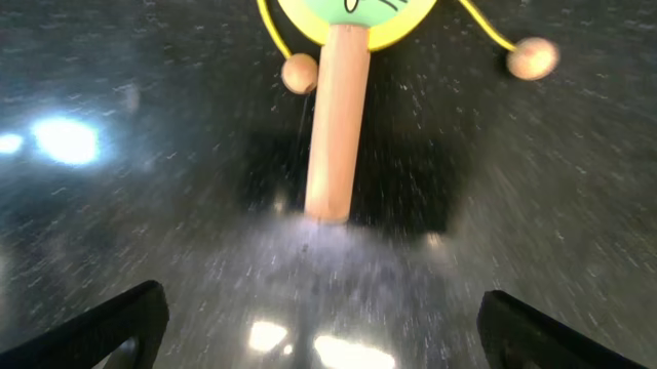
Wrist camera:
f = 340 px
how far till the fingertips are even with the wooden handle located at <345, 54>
2.7 cm
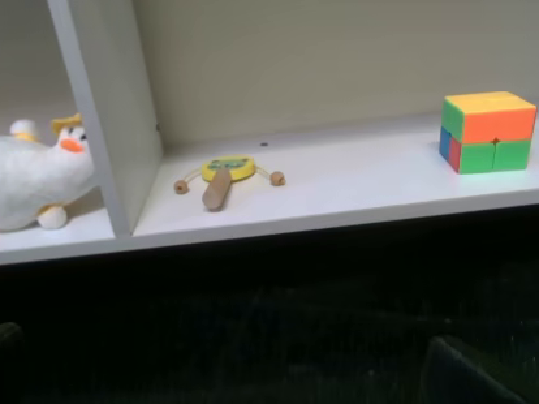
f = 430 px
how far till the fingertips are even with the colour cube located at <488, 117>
24.4 cm
